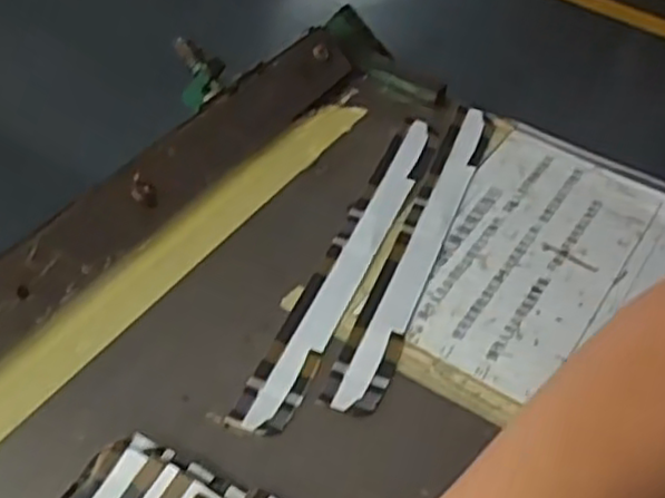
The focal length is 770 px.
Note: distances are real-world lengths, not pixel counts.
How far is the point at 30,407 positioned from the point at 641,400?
27.8 centimetres

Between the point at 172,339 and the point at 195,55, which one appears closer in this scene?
the point at 172,339

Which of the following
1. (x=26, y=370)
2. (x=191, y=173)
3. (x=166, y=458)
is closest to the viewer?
(x=166, y=458)

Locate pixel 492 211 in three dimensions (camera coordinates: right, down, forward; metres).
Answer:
(0.100, -0.023, 0.481)

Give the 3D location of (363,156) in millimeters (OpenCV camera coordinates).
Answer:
(21, -61, 510)

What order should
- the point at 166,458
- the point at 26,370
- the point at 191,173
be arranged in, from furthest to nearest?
the point at 191,173 > the point at 26,370 > the point at 166,458

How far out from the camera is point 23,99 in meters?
2.067

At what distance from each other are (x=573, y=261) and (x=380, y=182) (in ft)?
0.419

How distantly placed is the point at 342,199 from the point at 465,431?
172 mm

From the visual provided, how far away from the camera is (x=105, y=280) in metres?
0.417

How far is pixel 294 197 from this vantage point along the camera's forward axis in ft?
1.582

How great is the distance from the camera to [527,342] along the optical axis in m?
0.415

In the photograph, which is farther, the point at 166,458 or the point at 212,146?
the point at 212,146

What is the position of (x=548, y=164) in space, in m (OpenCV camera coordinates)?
(0.143, -0.056, 0.513)

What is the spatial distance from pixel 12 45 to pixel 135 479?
185.4 cm

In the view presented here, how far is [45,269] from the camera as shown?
0.403 metres

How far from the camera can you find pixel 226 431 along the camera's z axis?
36.6 cm

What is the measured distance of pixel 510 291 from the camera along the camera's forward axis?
437 millimetres

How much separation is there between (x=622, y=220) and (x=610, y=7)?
1896 mm

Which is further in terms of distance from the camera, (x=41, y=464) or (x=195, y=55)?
(x=195, y=55)

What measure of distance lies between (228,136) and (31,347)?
0.188m

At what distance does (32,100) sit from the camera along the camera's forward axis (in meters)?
2.076

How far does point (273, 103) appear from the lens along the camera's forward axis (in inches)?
20.76
